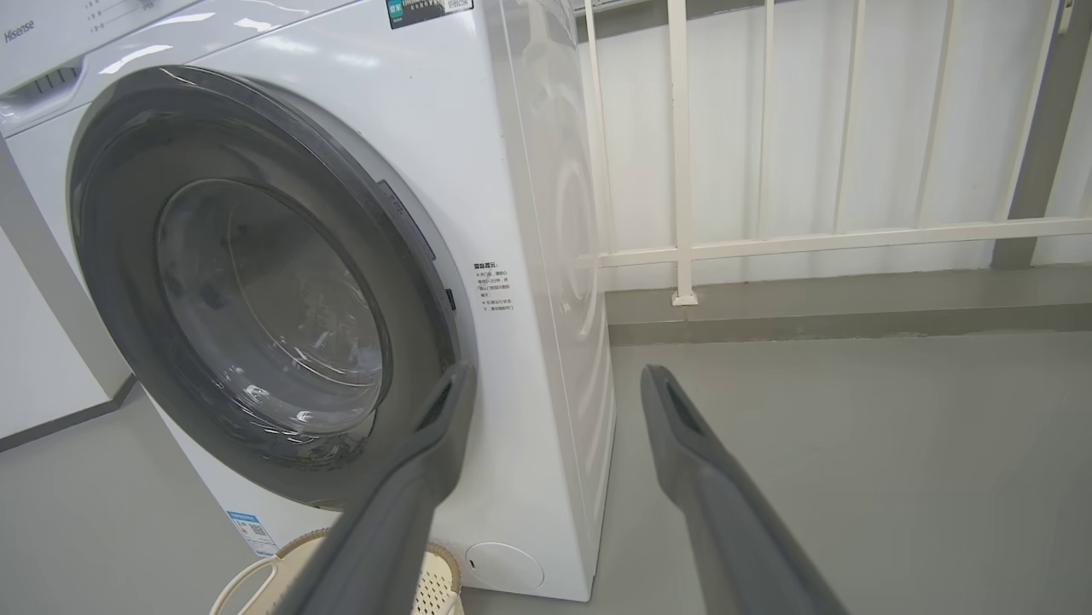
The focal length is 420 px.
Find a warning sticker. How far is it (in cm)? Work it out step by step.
Pixel: (490, 276)
Edges: (490, 261), (496, 311)
Size in pixels = sqrt((496 - 490)^2 + (311 - 261)^2) = 50 px
Actual size: about 4.6 cm
Depth = focal length * actual size / size in pixels = 420 * 4.6 / 50 = 38.6 cm
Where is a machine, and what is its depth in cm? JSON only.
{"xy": [301, 161], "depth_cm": 31.7}
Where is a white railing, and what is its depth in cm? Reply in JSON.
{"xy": [619, 257], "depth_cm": 110.6}
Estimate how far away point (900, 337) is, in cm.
98.7
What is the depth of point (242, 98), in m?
0.30
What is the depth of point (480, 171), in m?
0.33
